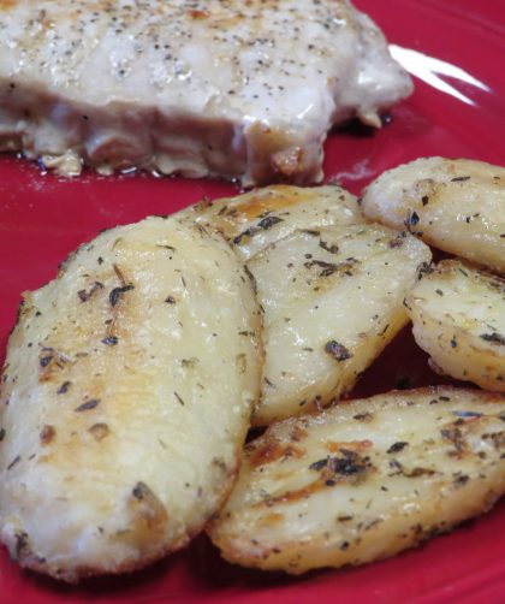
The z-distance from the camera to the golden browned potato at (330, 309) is twenty-seven centimetres.
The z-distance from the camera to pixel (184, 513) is twenty-three centimetres.
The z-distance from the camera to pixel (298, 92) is thirty-five centimetres.
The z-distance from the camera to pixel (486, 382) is twenty-six centimetres.
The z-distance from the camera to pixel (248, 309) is twenty-six centimetres.
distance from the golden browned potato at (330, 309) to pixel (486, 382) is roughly three centimetres
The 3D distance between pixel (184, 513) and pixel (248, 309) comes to five centimetres.
